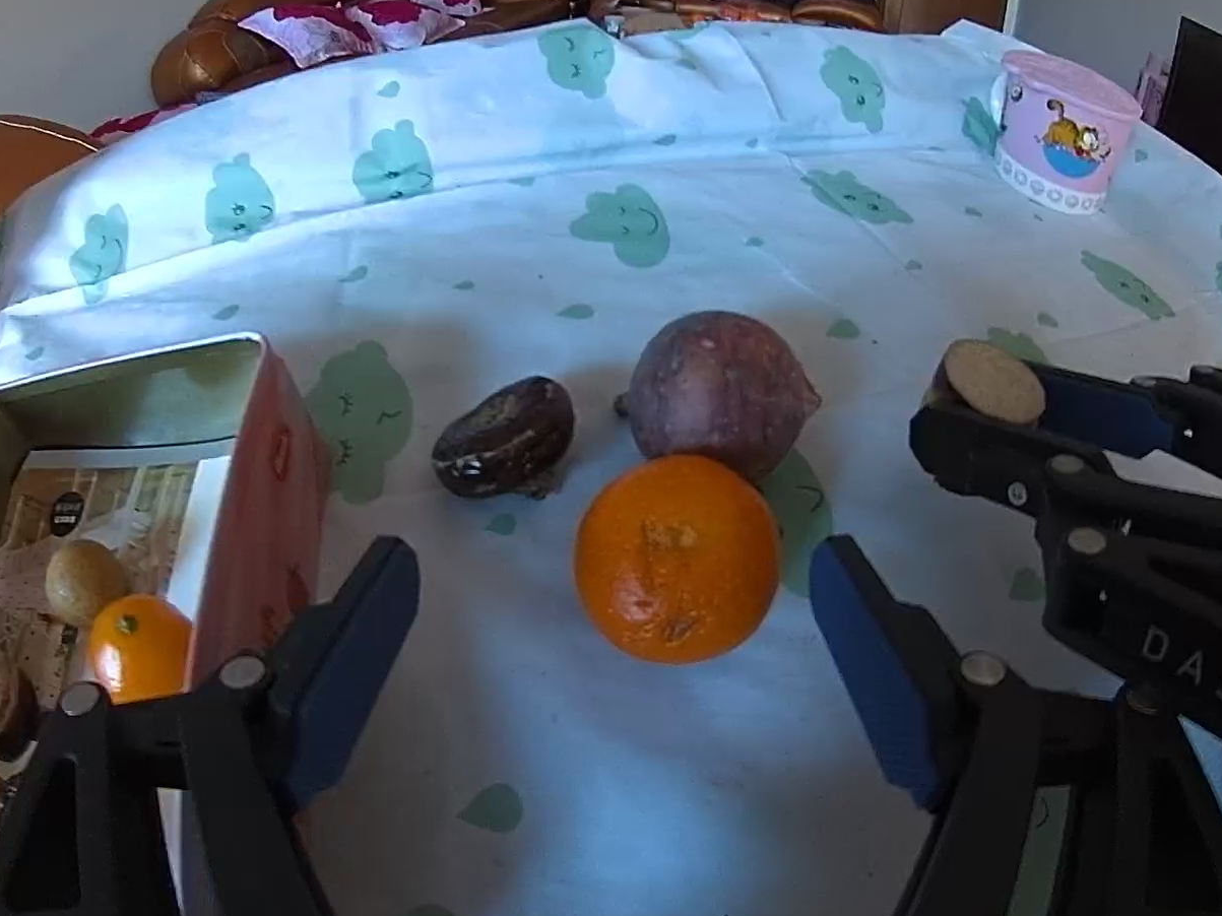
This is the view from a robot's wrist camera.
What displacement of the pink tin @ (x=256, y=480), in camera-frame left/right, up/down and forward/back, would make it coincide with the purple passion fruit @ (x=718, y=393)?
Answer:
right: 4.3 in, up: 0.8 in and forward: 0.7 in
The dark date-like fruit @ (x=503, y=435): which way does the pink tin @ (x=256, y=480) have to move to get there, right or left?
Answer:
right
As seen in the frame, should the purple passion fruit @ (x=718, y=393) be carried up or down to reach the orange @ (x=676, y=559)?
Answer:
down
In this gripper camera view, is the dark date-like fruit @ (x=503, y=435) narrow enough to fit between fingers that open to 2 in? Reply YES or NO.
Answer:
YES
Getting the orange @ (x=676, y=559) to the pink tin @ (x=256, y=480) means moving it which way on screen, right or left?
Answer:
left
